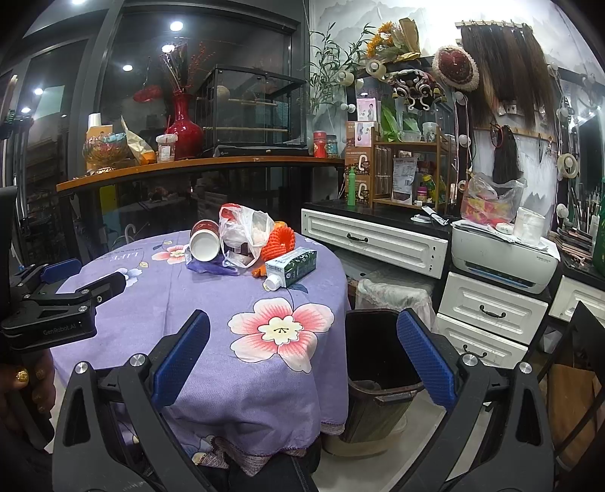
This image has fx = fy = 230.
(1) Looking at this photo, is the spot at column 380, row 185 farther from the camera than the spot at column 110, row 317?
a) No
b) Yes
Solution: b
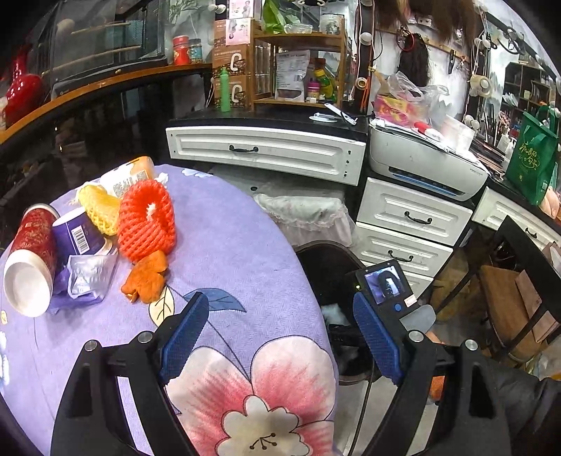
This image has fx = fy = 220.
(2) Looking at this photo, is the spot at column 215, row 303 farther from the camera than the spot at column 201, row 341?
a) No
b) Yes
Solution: b
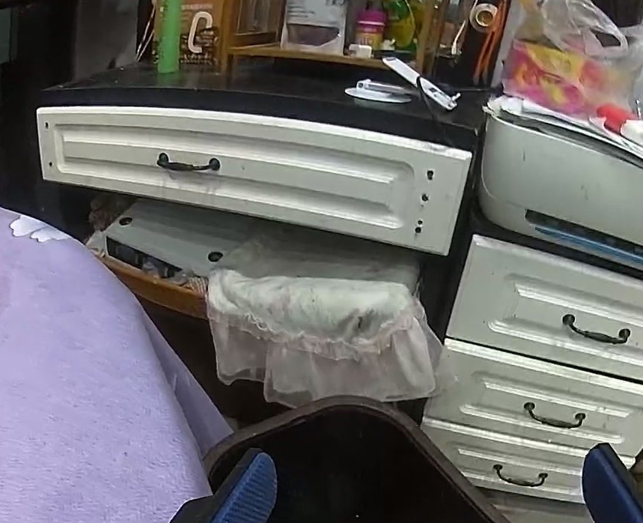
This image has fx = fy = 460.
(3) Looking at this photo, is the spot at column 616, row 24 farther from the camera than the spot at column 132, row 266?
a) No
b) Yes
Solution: a
